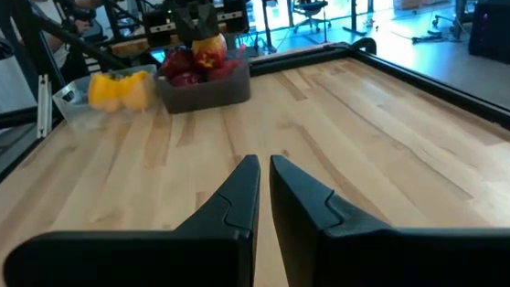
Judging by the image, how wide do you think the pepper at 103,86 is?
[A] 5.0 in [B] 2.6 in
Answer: [B]
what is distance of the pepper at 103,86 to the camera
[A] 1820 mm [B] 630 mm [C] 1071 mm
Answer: [B]
